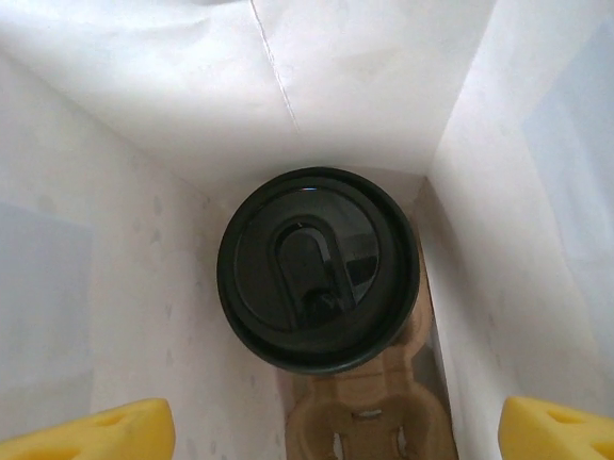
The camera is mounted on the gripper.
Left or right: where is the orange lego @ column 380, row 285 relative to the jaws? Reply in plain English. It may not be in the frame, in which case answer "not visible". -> not visible
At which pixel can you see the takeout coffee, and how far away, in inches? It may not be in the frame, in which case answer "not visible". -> column 318, row 266, 6 in
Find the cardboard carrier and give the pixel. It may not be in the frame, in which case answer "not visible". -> column 360, row 442
